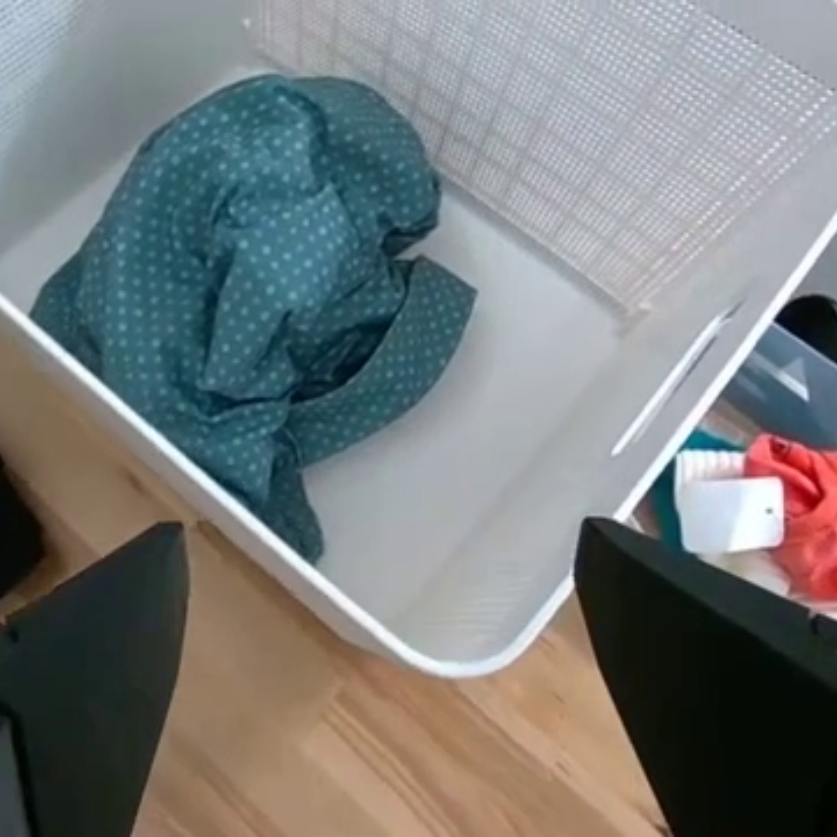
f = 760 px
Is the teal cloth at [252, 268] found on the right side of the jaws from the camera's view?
no
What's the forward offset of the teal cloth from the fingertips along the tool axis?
roughly 9.4 inches
